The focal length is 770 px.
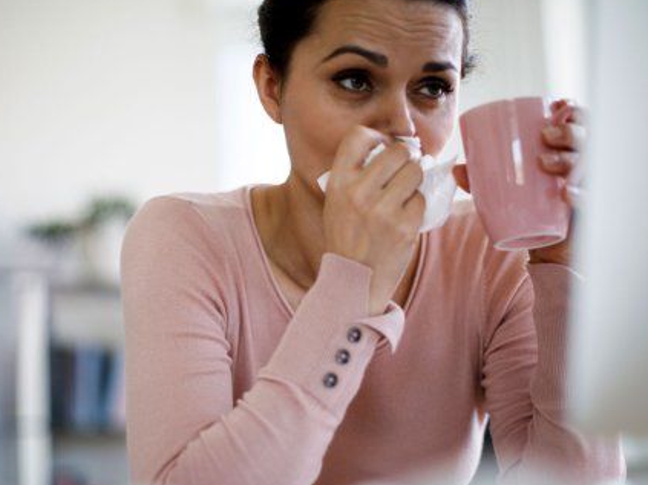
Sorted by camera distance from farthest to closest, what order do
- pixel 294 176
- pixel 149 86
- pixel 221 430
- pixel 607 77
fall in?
pixel 149 86
pixel 294 176
pixel 221 430
pixel 607 77

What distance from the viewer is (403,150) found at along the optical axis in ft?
2.62

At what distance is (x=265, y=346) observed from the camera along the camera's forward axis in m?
0.96

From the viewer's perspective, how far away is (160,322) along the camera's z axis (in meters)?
0.83

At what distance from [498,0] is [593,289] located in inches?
102

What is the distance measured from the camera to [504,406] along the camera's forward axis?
3.27 ft

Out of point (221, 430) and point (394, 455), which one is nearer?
point (221, 430)

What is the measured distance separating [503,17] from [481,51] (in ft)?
5.51

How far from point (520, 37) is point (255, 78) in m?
1.99

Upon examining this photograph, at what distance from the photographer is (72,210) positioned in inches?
135

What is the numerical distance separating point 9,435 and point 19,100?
1.50 m

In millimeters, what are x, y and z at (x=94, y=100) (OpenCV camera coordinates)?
(-1090, -676, 3597)

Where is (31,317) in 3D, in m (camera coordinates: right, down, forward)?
(-1.12, 0.29, 2.89)

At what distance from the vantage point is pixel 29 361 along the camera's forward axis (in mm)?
2855

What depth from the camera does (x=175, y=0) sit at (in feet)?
12.9

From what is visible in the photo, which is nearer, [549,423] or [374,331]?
[374,331]

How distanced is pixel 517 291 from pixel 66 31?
3115mm

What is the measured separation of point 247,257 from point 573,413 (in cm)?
59

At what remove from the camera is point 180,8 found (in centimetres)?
392

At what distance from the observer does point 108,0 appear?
3720 mm

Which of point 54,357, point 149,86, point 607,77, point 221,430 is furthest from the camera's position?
point 149,86

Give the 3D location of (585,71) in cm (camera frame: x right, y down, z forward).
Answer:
(15, -10, 45)

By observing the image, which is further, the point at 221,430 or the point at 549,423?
the point at 549,423
